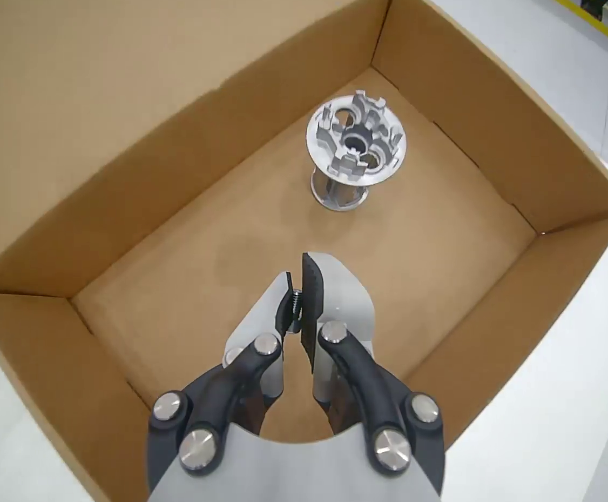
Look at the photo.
From the camera, how far is the small threaded screw seen at (297, 309)? Give it in mm. Return JSON.
Answer: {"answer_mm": 114}
For this image, determine the depth of the surface at (541, 342). Give it in mm. Return JSON.
Answer: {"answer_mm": 178}
Depth reading at the finned hub seen at (355, 147)? Give it in mm. Return JSON.
Answer: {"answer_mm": 145}
